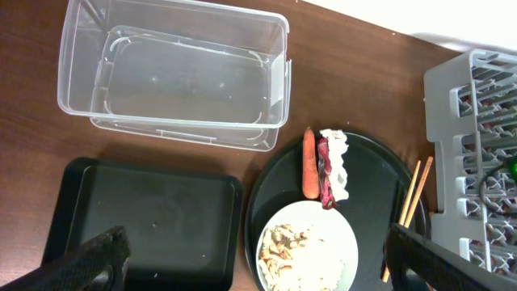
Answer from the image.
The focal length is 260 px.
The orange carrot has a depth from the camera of 467 millimeters.
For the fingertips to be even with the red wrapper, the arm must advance 352 millimeters.
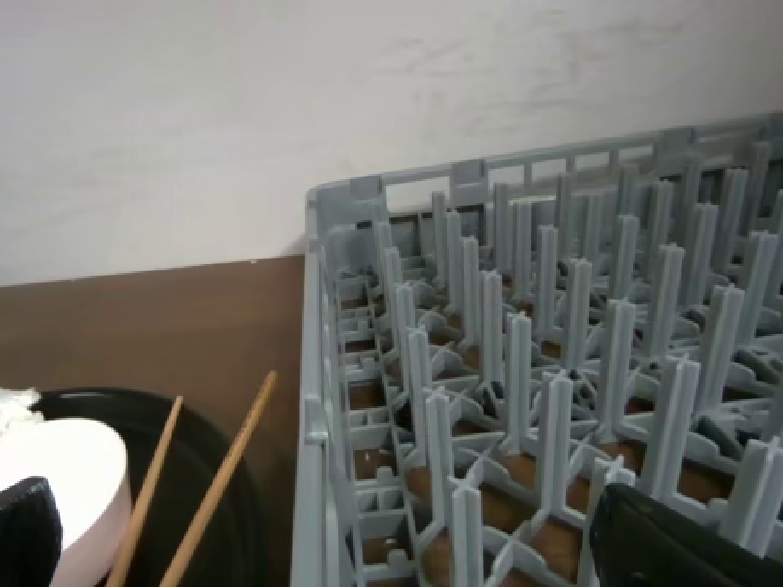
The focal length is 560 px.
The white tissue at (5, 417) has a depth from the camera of 394 millimeters.
